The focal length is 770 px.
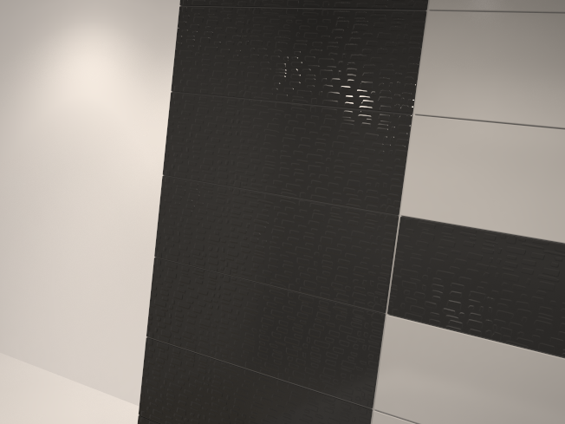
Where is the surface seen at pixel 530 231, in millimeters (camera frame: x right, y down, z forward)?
(628, 48, 1909)

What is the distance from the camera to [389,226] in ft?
7.00

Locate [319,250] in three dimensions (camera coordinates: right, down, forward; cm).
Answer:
(11, 11, 227)

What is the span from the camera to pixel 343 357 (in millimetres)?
2223

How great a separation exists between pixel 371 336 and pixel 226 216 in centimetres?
62

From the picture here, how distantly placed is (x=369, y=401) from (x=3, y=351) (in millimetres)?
3540

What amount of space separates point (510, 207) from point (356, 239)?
0.46 meters

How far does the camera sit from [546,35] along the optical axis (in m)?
1.89

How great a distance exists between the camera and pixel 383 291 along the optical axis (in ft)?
7.05

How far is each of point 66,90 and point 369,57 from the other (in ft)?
9.66

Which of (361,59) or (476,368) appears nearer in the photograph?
(476,368)

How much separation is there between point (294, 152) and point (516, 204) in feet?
2.30

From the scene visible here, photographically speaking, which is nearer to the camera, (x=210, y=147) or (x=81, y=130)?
(x=210, y=147)

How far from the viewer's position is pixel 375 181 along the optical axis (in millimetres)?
2158

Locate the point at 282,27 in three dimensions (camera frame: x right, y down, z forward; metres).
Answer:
(0.00, -0.56, 2.34)

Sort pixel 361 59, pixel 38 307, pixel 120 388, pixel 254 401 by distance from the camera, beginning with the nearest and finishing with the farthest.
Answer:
1. pixel 361 59
2. pixel 254 401
3. pixel 120 388
4. pixel 38 307

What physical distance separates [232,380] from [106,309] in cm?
222

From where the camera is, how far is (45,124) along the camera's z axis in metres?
4.78

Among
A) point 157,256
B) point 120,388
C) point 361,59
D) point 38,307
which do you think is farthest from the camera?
point 38,307

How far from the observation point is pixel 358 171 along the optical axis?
86.3 inches

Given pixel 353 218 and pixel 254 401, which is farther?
pixel 254 401

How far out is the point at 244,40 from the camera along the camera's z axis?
242 centimetres

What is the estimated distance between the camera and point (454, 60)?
202 centimetres
